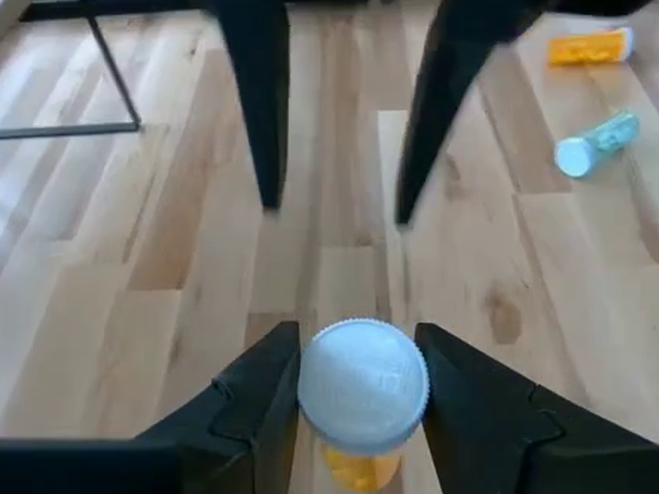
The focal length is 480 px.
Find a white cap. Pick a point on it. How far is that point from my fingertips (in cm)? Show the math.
Where the fingertips would meet: pixel (366, 347), depth ~ 11.0 cm
White cap: pixel (363, 377), depth ~ 9.4 cm
Forward = object depth - fingertip depth = 9.4 - 11.0 = -1.6 cm
Right of the fingertips ~ -0.2 cm
Down from the fingertips ~ 0.3 cm
Straight-line distance = sqrt(forward**2 + right**2 + down**2) = sqrt((-1.6)**2 + (-0.2)**2 + 0.3**2) = 1.6 cm
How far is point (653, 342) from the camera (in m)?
0.262
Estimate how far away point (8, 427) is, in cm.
26.1
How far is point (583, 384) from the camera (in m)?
0.251
